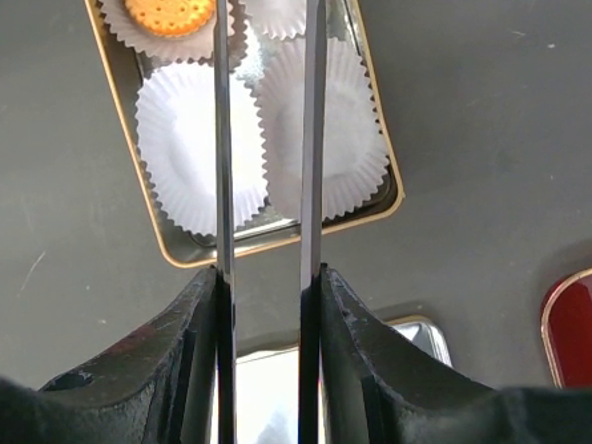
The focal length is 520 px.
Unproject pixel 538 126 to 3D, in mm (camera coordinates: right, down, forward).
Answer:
(126, -50, 272)

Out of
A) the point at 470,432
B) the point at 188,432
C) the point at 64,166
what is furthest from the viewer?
the point at 64,166

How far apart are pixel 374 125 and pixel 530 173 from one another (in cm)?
9.1

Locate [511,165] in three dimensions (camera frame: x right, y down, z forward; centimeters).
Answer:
(11.4, -3.0, 27.6)

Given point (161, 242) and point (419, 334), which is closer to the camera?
point (161, 242)

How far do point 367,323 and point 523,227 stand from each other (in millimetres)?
208

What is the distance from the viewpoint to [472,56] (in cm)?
26.8

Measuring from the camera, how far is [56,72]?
0.280 metres

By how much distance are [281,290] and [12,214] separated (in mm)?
160

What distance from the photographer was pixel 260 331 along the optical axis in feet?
0.975

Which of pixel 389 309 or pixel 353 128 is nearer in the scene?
pixel 353 128

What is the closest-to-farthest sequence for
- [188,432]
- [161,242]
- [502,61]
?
[188,432] → [161,242] → [502,61]

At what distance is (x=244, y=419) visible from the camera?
30.5 centimetres

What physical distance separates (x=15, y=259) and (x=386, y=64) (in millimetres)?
237

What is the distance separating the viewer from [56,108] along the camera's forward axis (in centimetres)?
28.4

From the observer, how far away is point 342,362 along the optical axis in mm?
87

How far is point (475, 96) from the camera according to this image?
272 millimetres

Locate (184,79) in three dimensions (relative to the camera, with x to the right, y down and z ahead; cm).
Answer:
(-5.5, -7.0, 25.2)

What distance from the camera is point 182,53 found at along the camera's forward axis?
0.257m

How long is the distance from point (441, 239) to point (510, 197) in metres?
0.043

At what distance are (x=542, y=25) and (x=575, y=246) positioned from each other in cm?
11.7

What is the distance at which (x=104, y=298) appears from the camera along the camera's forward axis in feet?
0.982

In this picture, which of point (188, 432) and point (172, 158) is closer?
point (188, 432)
